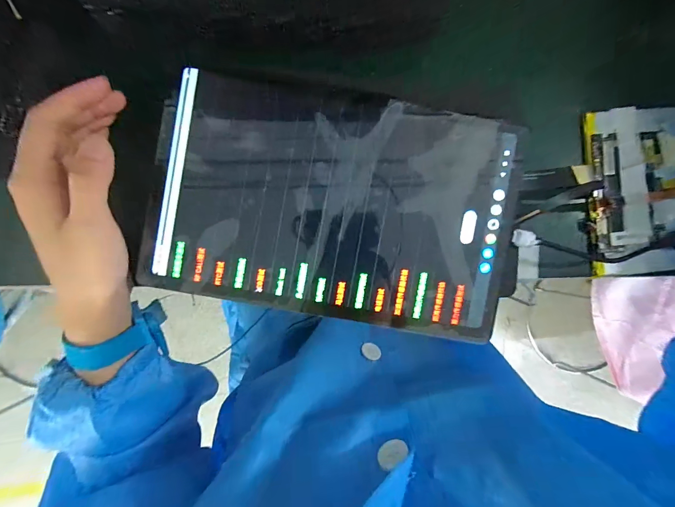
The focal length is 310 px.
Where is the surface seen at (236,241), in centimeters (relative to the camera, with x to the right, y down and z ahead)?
(-6.7, -0.8, 20.5)

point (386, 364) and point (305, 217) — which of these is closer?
point (305, 217)

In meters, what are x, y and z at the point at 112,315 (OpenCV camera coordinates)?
(-0.143, 0.040, 0.198)

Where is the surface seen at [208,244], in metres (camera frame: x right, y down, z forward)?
(-0.084, -0.006, 0.204)

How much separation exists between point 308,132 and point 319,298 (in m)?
0.110

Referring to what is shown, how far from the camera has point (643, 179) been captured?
24.3 centimetres

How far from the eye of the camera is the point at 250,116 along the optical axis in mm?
203

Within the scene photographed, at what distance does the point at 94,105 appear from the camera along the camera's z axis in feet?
0.611

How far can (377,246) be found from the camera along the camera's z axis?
21.2 cm

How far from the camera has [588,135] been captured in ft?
0.806

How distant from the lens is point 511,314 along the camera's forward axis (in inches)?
40.49

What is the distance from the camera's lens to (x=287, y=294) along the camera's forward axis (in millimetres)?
209

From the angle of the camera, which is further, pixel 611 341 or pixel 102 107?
pixel 611 341

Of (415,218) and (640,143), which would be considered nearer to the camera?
(415,218)

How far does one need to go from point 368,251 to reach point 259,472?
0.145 metres

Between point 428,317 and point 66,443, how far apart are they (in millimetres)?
247

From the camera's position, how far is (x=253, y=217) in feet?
0.674

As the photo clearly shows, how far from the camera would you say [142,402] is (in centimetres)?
22.2

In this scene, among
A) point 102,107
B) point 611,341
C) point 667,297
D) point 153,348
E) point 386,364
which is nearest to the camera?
point 102,107

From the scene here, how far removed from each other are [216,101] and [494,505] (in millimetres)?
284

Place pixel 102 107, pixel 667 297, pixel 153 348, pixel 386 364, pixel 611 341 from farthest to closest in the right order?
pixel 611 341
pixel 667 297
pixel 386 364
pixel 153 348
pixel 102 107

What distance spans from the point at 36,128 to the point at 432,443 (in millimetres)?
294

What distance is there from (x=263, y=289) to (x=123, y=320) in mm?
98
